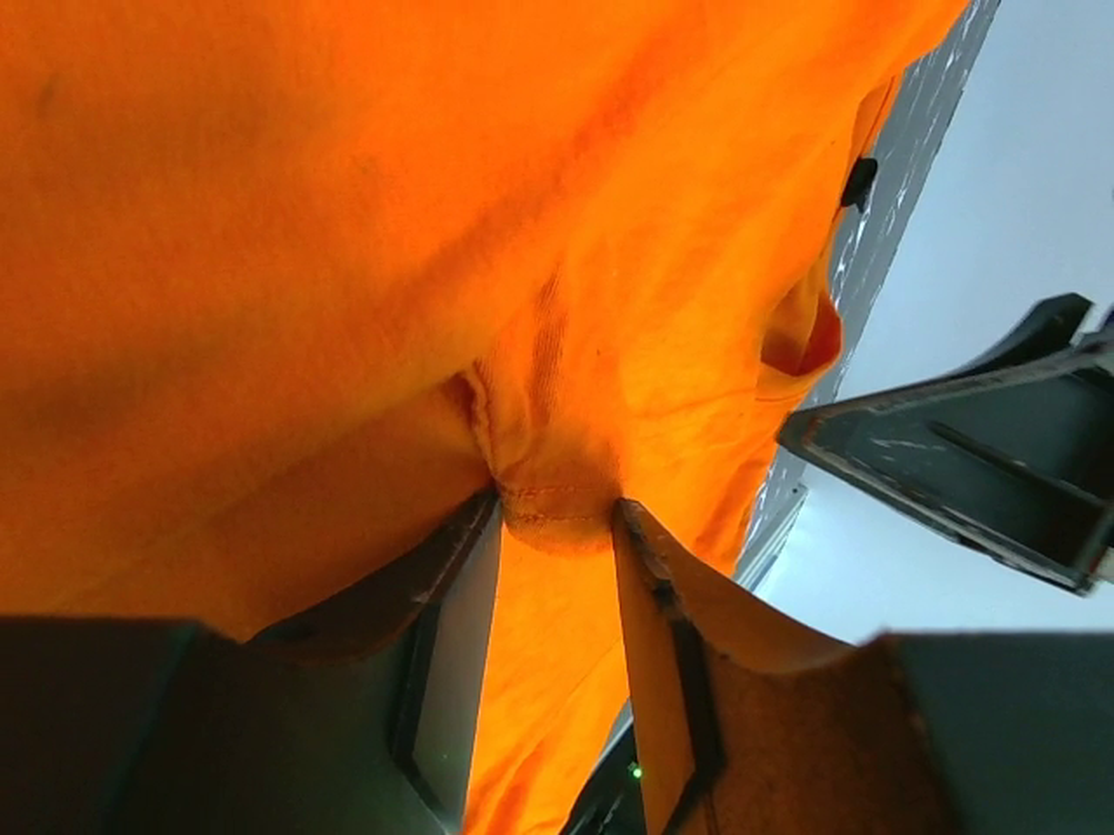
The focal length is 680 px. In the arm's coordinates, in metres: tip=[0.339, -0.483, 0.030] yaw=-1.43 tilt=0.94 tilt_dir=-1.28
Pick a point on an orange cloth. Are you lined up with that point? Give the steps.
Orange cloth: pixel (350, 261)
Where the gripper would land, going straight down: (551, 511)
Gap right in the image ≈ -0.030 m
Gap up in the image ≈ 0.072 m
Image right, in the arm's axes = (cos(yaw), sin(yaw)) = (cos(-1.43), sin(-1.43)) = (0.140, -0.990)
Image up, in the arm's axes = (-sin(yaw), cos(yaw)) = (0.990, 0.140)
Move = gap right × image right + gap up × image up = -0.030 × (0.140, -0.990) + 0.072 × (0.990, 0.140) = (0.067, 0.040) m
Target = tip + move = (0.339, -0.483) + (0.067, 0.040) = (0.406, -0.443) m
Distance to move = √(0.067² + 0.040²) = 0.078 m
Lined up (within 0.02 m)? 0.078 ≥ 0.02, so no
